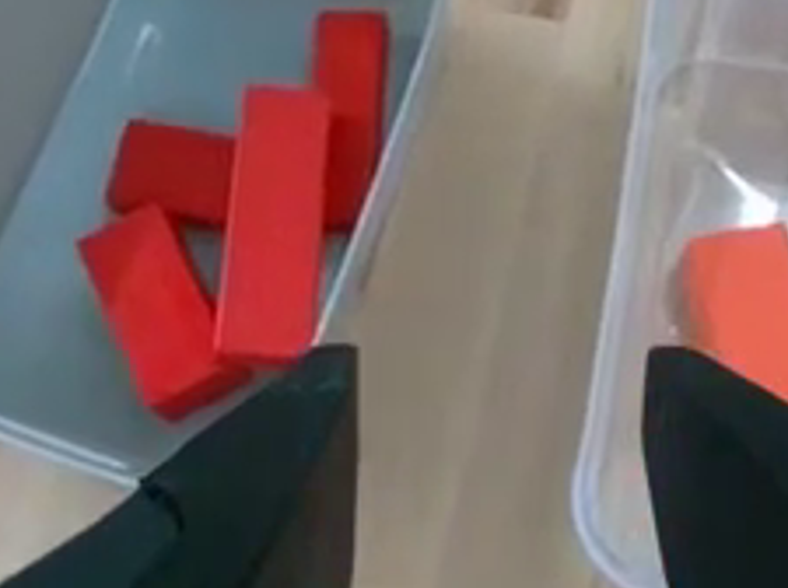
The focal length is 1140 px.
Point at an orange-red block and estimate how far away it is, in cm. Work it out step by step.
Location: (141, 271)
Edges: (111, 221), (202, 403)
Size in the image = sqrt((202 - 111)^2 + (403 - 221)^2) = 203 px
Physical size ≈ 6.5 cm
Depth = focal length * physical size / size in the image = 1140 * 6.5 / 203 = 36.5 cm
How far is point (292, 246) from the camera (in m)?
0.35
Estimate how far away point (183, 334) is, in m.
0.35
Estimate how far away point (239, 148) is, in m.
0.36
